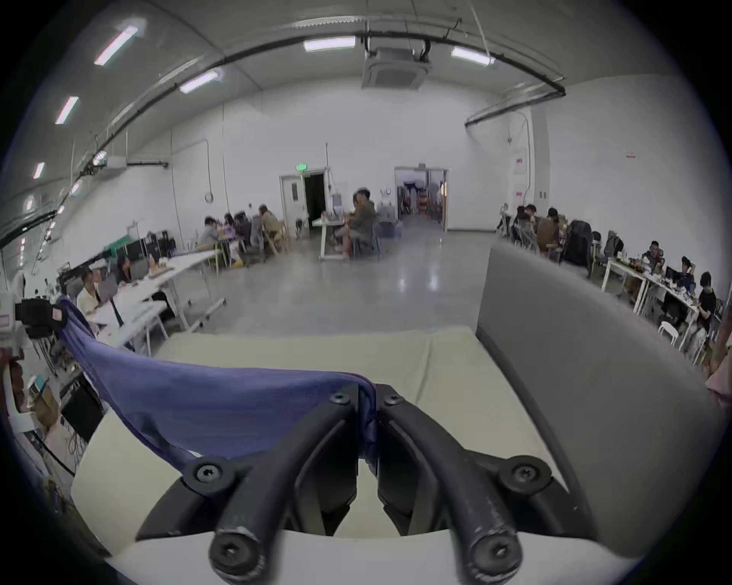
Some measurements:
The nearer to the camera, of the surface at (275, 181) and the surface at (289, 349), is the surface at (289, 349).
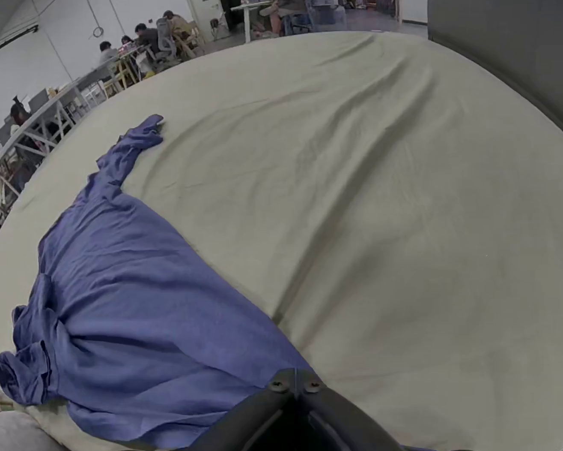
The nearer to the camera, of the surface at (268, 124) and the surface at (333, 59), is the surface at (268, 124).
